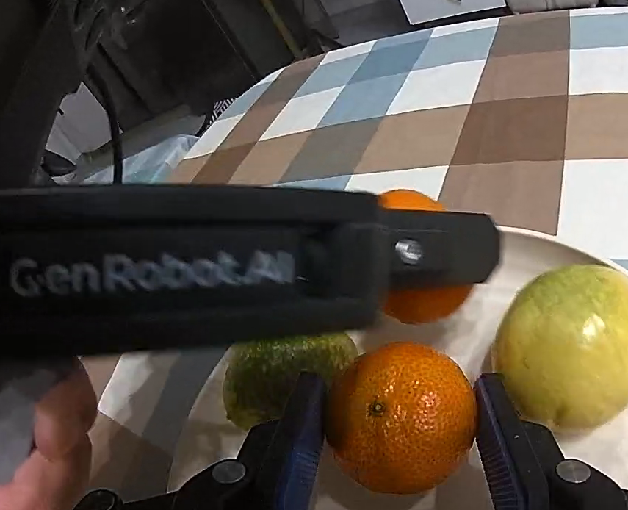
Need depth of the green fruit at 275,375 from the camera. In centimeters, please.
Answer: The camera is 16 centimeters from the green fruit at 275,375.
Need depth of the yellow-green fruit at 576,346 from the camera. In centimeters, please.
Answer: The camera is 10 centimeters from the yellow-green fruit at 576,346.
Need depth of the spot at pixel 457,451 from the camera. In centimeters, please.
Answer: The camera is 10 centimeters from the spot at pixel 457,451.
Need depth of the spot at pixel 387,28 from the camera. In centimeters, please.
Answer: The camera is 191 centimeters from the spot at pixel 387,28.
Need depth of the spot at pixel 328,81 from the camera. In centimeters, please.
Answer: The camera is 44 centimeters from the spot at pixel 328,81.
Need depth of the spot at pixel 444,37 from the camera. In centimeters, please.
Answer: The camera is 38 centimeters from the spot at pixel 444,37.
